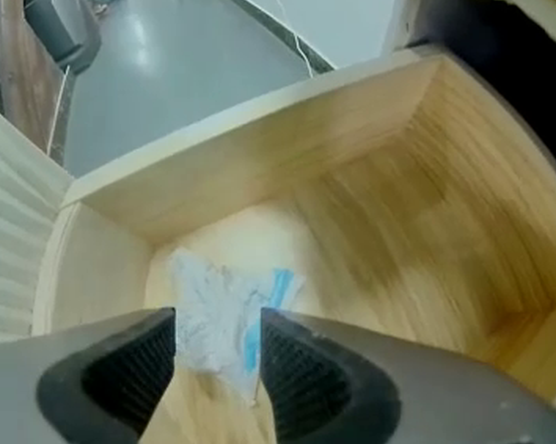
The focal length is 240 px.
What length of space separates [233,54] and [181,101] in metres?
0.458

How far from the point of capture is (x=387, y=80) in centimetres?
14.4

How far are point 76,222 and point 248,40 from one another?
61.89 inches

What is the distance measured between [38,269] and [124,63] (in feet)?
5.627

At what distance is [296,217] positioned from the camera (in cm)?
20.8

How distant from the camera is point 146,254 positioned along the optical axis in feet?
0.595

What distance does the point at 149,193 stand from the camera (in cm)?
12.8

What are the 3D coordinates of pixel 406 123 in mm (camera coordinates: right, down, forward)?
(124, -89, 211)

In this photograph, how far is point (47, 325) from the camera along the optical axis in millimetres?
77

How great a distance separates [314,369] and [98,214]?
0.138 meters

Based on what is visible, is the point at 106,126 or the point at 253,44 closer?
the point at 106,126

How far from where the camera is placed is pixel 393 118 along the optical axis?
0.192 m

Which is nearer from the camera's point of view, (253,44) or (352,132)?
(352,132)

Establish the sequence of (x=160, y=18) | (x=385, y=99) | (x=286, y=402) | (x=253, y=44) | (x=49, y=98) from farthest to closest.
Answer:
(x=160, y=18), (x=253, y=44), (x=49, y=98), (x=385, y=99), (x=286, y=402)

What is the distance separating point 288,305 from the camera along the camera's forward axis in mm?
176

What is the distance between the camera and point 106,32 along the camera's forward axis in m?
1.316

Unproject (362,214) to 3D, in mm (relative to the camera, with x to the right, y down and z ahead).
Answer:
(73, -6, 209)
